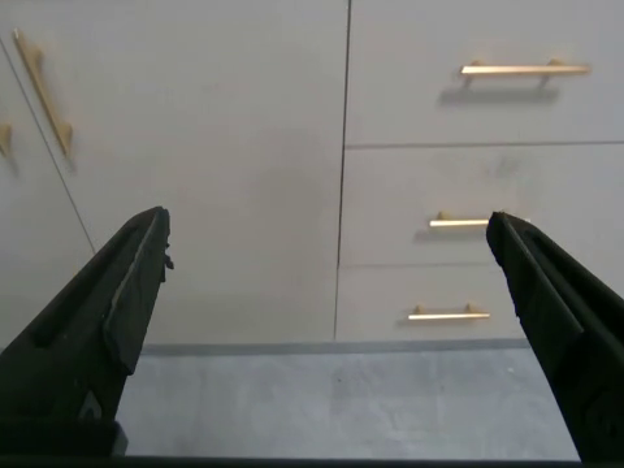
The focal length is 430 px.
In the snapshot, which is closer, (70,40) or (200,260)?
(70,40)

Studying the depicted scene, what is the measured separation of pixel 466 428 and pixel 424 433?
7.7 cm

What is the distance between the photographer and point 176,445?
77.3cm

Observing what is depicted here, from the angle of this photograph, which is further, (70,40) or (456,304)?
(456,304)

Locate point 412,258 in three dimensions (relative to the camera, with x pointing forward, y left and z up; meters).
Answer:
(0.667, -0.158, -0.038)

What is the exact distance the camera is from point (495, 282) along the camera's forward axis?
71.5 cm

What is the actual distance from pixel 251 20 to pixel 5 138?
1.134 ft

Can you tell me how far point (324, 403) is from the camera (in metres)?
0.815

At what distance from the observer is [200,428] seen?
0.792m

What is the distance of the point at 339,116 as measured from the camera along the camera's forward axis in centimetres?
51.3

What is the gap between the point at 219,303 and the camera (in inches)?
28.70

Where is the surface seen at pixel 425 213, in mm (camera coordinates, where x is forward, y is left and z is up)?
(611, -163, 28)

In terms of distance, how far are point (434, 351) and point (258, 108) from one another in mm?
629

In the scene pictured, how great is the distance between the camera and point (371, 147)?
0.541 m

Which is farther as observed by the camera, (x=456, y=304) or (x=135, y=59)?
(x=456, y=304)

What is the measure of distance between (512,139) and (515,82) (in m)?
0.076

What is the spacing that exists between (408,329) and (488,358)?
213 millimetres

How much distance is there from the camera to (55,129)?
498 millimetres

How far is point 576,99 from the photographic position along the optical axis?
1.687 ft

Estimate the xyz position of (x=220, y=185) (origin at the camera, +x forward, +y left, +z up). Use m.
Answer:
(0.573, 0.123, 0.066)

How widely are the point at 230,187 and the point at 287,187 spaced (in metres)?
0.078
